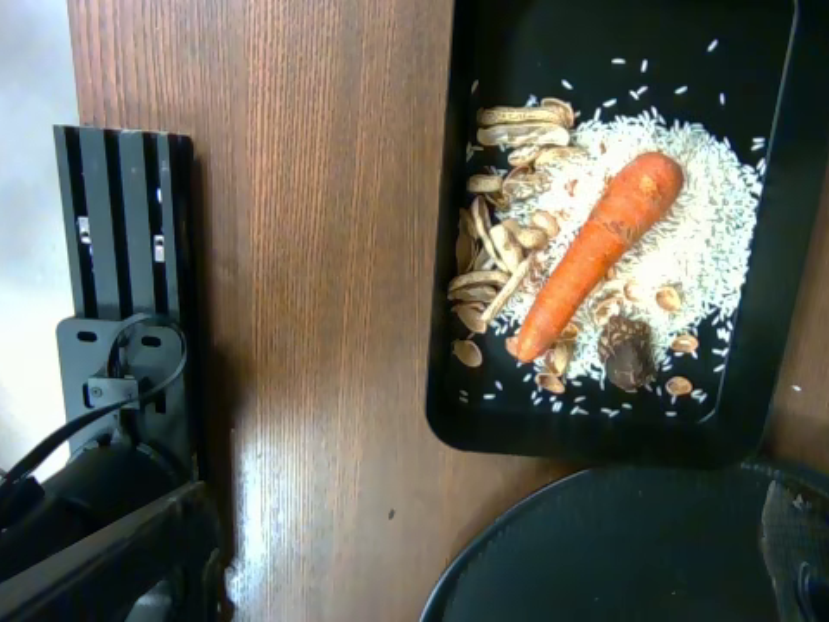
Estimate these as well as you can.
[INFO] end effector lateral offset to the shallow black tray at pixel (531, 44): Right: 1.9 centimetres.
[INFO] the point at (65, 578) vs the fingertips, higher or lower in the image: Lower.
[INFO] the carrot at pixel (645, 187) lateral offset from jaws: Right: 7.7 centimetres.
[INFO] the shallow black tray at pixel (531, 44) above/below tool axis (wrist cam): Up: 7.0 centimetres.
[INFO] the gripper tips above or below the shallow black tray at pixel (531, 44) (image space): Below.
